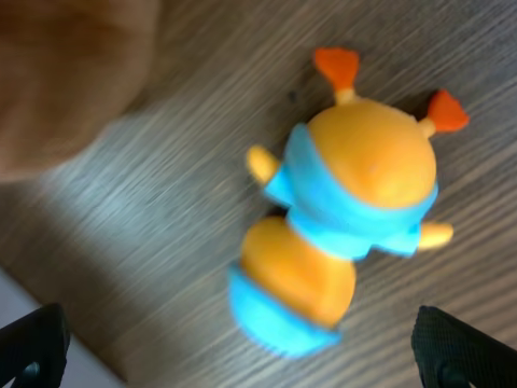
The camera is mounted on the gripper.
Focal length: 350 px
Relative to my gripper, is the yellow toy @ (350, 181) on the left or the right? Right, I think.
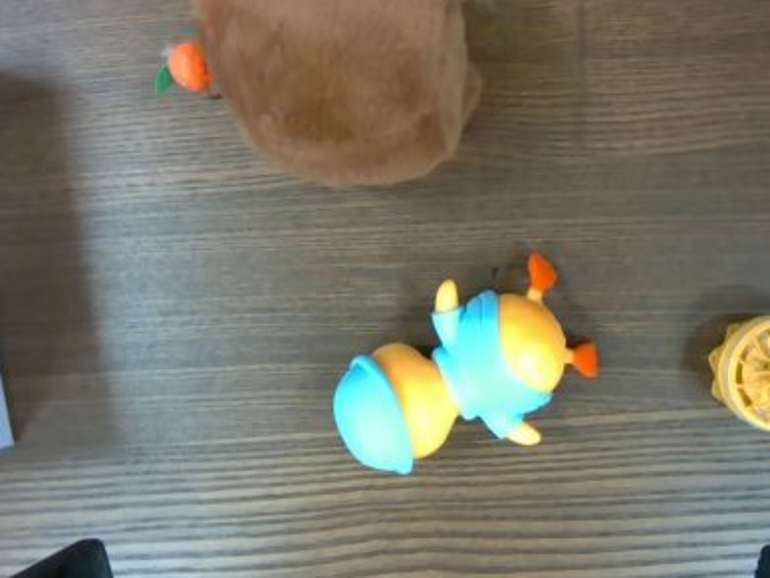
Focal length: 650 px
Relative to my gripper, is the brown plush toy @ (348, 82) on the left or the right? Left, I think.
